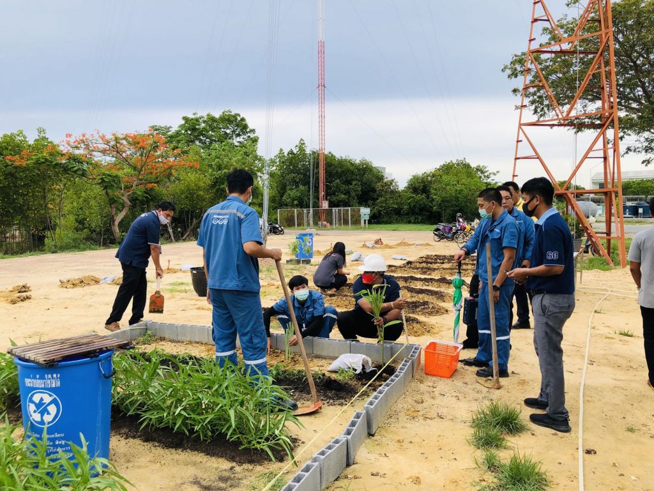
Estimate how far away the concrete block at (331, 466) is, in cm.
280.7
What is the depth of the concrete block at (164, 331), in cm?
603.5
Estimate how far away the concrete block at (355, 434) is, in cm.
316.8
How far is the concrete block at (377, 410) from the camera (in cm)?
355.1
